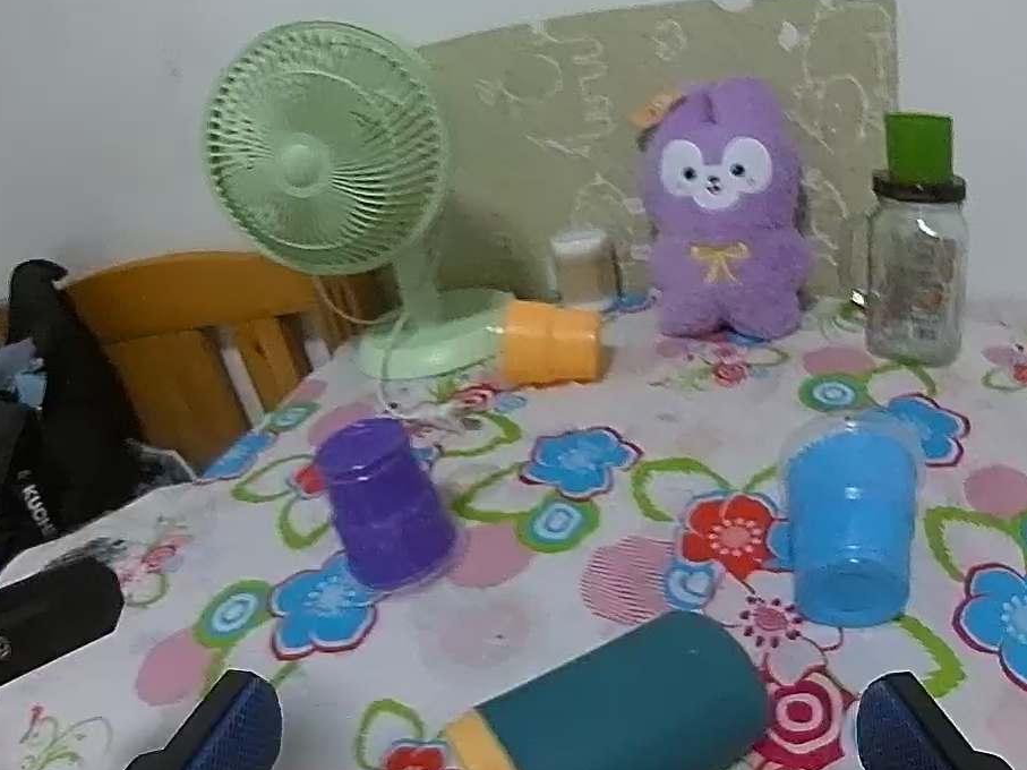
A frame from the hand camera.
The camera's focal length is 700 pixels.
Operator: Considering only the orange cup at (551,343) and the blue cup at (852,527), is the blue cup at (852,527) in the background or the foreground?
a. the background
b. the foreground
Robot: b. the foreground
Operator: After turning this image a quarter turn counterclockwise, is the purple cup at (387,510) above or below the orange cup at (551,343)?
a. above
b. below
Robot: b. below
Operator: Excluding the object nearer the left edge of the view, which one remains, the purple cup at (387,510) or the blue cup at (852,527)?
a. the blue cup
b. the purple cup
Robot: a. the blue cup
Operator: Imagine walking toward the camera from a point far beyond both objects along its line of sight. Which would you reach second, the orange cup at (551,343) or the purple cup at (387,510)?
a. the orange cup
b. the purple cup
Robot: b. the purple cup
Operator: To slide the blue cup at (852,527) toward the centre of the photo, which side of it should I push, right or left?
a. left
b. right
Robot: b. right
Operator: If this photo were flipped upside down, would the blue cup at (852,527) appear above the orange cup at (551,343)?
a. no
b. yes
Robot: b. yes
